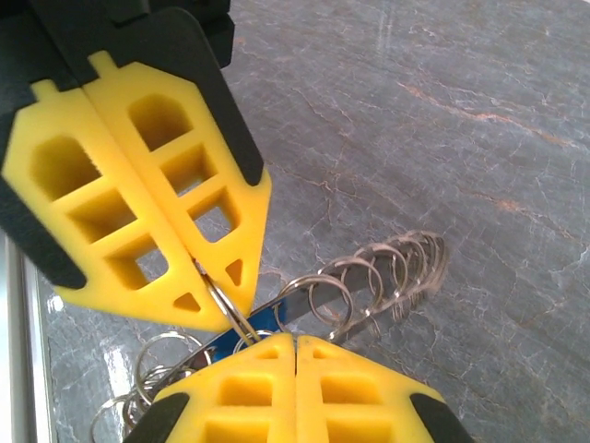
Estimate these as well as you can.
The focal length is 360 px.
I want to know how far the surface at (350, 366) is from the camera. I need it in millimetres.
73 mm.

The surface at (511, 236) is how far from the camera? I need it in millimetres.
276 mm.

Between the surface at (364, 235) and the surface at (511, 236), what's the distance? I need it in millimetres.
112 mm.

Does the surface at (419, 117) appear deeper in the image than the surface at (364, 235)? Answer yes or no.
Yes.

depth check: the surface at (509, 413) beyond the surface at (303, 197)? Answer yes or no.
No.

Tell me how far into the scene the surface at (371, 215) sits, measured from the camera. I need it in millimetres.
296 mm.

